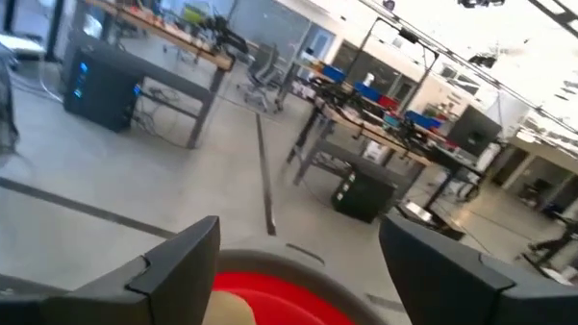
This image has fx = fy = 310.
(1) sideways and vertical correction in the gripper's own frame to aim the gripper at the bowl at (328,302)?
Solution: right 2.7 centimeters / down 11.0 centimeters
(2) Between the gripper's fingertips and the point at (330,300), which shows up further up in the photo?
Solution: the gripper's fingertips
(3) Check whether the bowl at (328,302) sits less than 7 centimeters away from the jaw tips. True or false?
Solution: false
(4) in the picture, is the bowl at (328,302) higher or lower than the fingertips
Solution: lower
